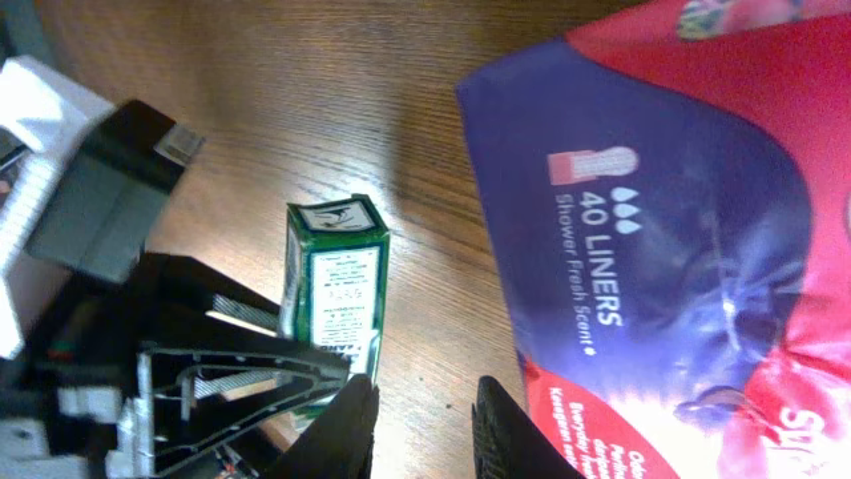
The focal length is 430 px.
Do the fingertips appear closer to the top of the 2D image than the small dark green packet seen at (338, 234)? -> No.
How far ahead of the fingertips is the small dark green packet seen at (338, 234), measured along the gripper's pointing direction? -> 6.7 centimetres.
